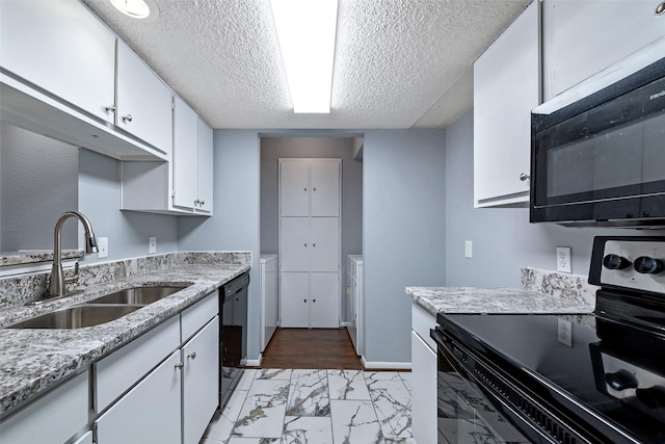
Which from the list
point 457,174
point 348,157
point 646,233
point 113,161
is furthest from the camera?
point 348,157

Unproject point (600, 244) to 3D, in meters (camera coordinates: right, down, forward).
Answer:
(0.97, 0.08, 1.10)

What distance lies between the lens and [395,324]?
2.74 metres

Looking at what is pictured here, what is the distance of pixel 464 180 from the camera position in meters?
2.39

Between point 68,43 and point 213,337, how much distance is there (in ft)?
5.12

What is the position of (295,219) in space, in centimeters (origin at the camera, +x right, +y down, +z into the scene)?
(-47, -3, 387)

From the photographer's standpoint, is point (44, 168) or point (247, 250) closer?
point (44, 168)

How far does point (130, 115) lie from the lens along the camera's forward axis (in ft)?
4.72

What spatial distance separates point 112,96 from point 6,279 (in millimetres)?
842

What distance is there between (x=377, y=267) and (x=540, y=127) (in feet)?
6.15

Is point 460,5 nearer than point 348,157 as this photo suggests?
Yes

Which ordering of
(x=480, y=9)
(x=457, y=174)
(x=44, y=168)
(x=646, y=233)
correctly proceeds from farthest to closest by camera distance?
(x=457, y=174)
(x=44, y=168)
(x=480, y=9)
(x=646, y=233)

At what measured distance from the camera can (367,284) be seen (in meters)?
2.73

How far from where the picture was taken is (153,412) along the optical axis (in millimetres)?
1146

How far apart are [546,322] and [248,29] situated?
5.47 ft

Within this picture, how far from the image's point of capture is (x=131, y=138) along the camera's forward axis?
4.94 feet

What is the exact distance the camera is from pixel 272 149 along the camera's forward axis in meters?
4.00

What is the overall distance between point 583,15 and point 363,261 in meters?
2.23

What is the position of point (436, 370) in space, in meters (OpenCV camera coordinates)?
(0.43, 0.62, 1.26)

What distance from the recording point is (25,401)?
2.10ft

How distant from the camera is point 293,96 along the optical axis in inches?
81.7

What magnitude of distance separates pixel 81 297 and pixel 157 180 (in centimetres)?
83
